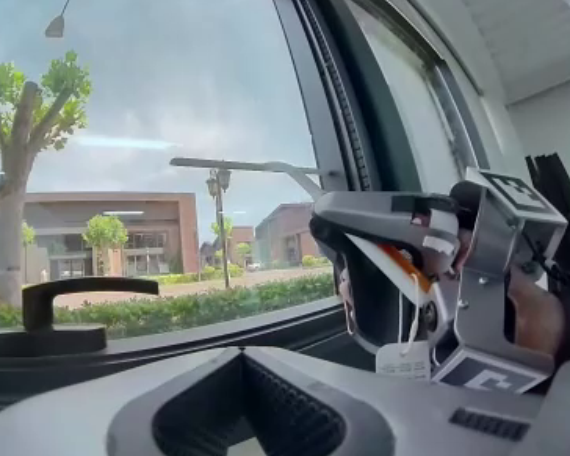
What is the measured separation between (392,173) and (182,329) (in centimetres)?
35.4

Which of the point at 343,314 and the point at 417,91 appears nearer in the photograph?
the point at 343,314

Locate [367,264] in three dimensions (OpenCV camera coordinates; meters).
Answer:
(0.064, 0.028, 0.183)

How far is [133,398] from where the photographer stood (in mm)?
53

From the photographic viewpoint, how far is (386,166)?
1.157 ft

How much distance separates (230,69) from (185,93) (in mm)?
106

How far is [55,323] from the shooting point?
0.469ft

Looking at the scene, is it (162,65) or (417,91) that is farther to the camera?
(417,91)

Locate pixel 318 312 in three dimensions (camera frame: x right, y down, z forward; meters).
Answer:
(0.043, 0.103, 0.283)

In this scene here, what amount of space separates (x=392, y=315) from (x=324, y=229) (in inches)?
3.27

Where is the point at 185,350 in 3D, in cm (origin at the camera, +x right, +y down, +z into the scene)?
(-8.5, 10.9, 18.2)

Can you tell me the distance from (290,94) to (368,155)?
0.647 ft

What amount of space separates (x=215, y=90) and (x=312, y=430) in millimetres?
410

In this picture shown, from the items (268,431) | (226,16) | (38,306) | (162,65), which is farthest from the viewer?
(226,16)

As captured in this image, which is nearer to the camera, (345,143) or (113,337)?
(113,337)

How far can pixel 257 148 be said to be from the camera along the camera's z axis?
359 mm

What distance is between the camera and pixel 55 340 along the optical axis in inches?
5.08

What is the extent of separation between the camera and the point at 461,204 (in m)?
0.150

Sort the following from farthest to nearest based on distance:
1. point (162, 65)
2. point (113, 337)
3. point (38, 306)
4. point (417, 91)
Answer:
1. point (417, 91)
2. point (162, 65)
3. point (113, 337)
4. point (38, 306)

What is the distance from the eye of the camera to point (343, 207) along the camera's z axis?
0.178 m

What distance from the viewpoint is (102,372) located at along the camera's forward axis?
13.3 centimetres

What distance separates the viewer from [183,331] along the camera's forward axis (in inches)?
8.73

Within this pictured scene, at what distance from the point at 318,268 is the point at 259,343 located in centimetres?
18.9
